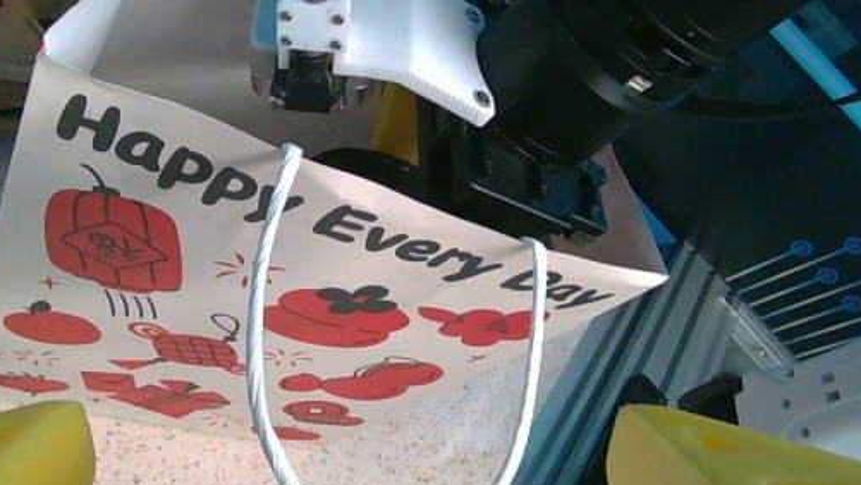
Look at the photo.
**Question:** How far apart are the jaw tips and the red-and-white gift bag at column 112, row 303?
**Answer:** 17.8 cm

